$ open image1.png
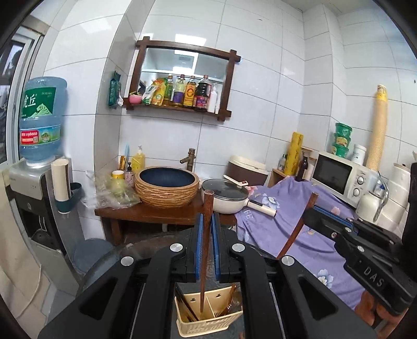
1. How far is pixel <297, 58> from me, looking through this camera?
105.2cm
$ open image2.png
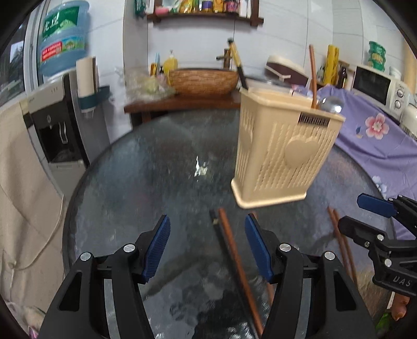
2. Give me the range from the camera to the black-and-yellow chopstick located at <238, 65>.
16.2cm
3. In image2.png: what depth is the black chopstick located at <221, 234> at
19.8cm
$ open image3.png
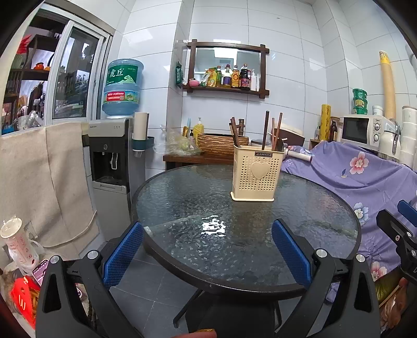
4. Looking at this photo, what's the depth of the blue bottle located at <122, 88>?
77.8cm
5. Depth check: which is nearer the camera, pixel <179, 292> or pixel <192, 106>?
pixel <179, 292>
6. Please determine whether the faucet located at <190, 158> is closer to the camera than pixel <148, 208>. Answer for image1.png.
no
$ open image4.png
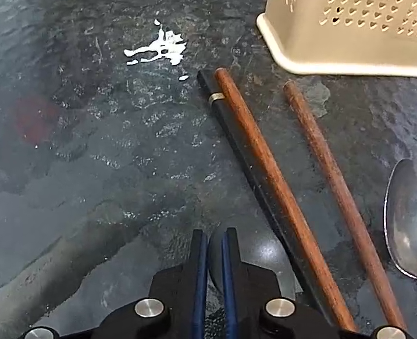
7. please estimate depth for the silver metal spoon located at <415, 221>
13.7cm
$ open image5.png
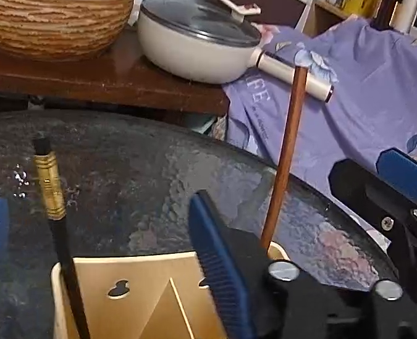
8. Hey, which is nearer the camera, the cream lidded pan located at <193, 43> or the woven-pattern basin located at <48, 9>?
the woven-pattern basin
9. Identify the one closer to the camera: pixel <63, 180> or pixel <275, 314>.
pixel <275, 314>
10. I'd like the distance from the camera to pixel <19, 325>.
28.6cm
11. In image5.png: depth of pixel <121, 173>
50.3cm
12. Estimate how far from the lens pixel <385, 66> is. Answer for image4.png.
21.5cm
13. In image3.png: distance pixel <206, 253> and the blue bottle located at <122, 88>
99.7cm
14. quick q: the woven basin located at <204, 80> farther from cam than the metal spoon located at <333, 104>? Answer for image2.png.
yes
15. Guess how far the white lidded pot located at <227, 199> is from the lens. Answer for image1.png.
83.2cm
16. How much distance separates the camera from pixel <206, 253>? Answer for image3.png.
25.5cm
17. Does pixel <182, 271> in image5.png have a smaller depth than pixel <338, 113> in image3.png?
yes
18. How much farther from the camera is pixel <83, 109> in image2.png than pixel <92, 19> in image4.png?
26.4cm
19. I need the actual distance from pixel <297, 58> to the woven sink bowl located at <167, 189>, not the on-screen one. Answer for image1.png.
162.9cm
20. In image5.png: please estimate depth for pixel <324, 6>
120.8cm
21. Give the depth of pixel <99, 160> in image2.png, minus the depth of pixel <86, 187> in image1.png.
-37.6cm
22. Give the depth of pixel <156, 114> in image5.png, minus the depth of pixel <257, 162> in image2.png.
61.4cm
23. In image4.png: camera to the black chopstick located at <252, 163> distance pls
16.4cm
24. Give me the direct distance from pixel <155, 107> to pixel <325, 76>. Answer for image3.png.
175.2cm
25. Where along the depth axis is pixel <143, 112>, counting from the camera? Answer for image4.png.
17.6cm
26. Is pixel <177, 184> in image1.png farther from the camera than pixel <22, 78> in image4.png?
yes
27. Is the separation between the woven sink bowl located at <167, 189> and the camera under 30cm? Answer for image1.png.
no
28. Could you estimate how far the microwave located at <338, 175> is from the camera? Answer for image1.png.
77.8cm
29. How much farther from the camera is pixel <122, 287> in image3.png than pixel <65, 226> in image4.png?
56.6cm
